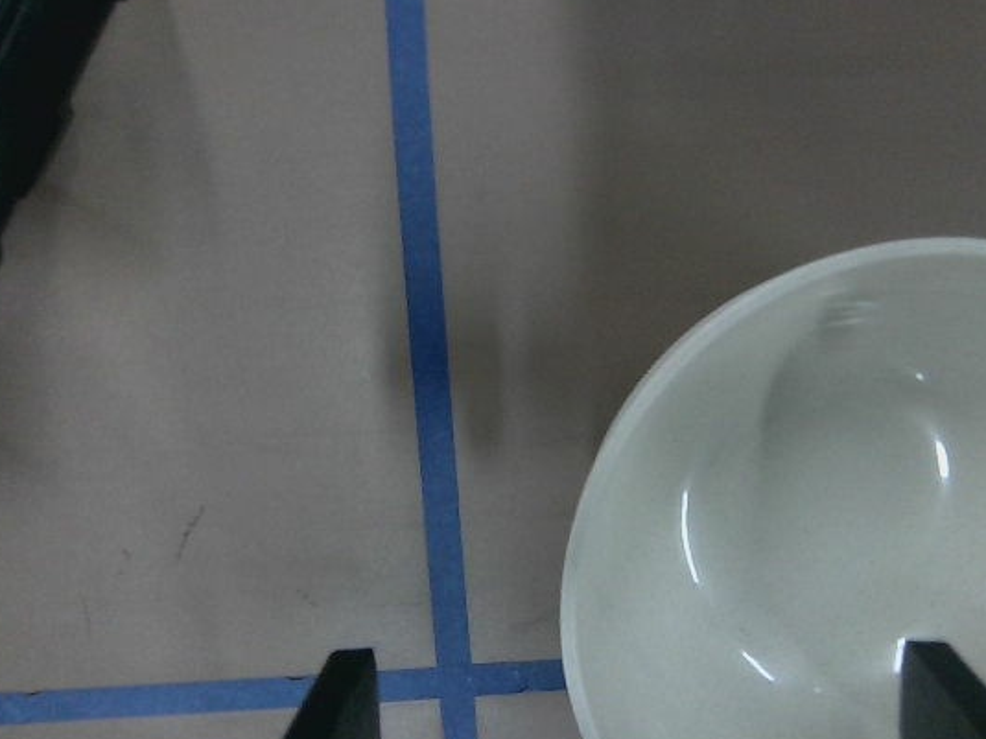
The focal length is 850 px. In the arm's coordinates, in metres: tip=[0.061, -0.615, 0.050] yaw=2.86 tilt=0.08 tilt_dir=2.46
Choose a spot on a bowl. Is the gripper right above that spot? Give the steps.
Bowl: at (891, 450)
Going straight down, the gripper lands at: (595, 533)
Gap right in the picture: about 0.079 m
Gap up in the picture: about 0.021 m
Picture right, in the arm's axes = (cos(yaw), sin(yaw)) = (cos(2.86), sin(2.86)) = (-0.961, 0.278)
Picture up, in the arm's axes = (-sin(yaw), cos(yaw)) = (-0.278, -0.961)
Move = gap right * picture right + gap up * picture up = 0.079 * (-0.961, 0.278) + 0.021 * (-0.278, -0.961) = (-0.082, 0.002) m
Target = tip + move = (0.061, -0.615) + (-0.082, 0.002) = (-0.021, -0.613) m
Distance to move = sqrt((-0.082)^2 + 0.002^2) = 0.082 m
Lined up (within 0.02 m)? 0.082 >= 0.02, so no
